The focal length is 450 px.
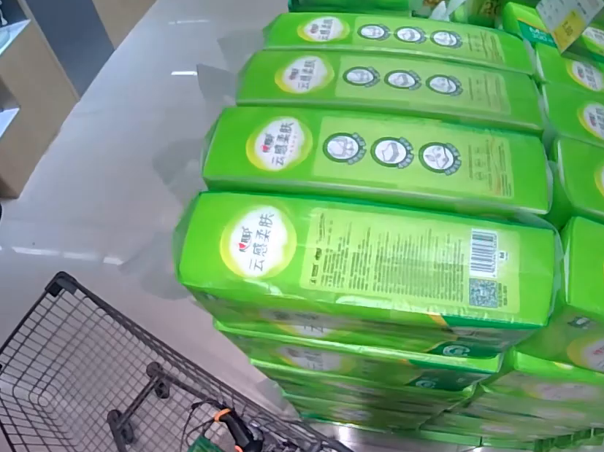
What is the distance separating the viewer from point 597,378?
421 mm

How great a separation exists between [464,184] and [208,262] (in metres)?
0.231

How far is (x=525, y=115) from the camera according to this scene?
16.53 inches

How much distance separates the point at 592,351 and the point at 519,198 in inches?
7.09

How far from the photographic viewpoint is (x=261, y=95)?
1.517ft

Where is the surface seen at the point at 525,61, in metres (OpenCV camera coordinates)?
(0.265, -0.212, 0.474)

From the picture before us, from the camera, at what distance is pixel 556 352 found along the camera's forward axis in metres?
0.401

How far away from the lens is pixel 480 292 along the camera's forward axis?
33.5cm

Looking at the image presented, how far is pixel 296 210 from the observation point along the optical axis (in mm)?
384

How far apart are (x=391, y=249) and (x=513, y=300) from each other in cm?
10.9

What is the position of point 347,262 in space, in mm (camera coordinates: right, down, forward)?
(36, 29, 361)

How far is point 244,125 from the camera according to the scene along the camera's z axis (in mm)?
443

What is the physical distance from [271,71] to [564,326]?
397mm

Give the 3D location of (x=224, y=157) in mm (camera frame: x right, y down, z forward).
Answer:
(-74, -68, 426)

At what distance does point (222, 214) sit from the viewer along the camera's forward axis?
39.2 centimetres

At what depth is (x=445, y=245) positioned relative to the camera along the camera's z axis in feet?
1.171
